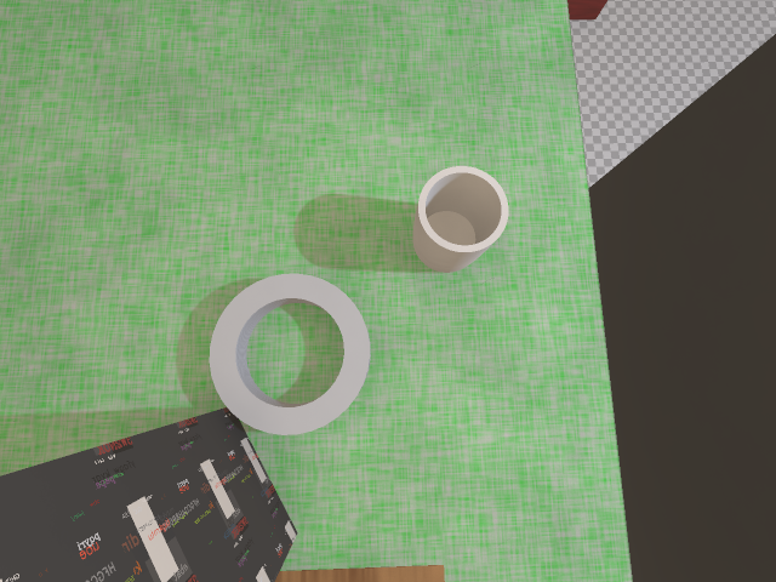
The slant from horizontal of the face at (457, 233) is 0°.
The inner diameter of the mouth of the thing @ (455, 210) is 4.9 centimetres.
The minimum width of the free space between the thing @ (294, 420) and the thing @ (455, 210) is 6.2 centimetres.
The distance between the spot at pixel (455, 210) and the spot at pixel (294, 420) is 19.7 centimetres.
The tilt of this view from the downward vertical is 10°.
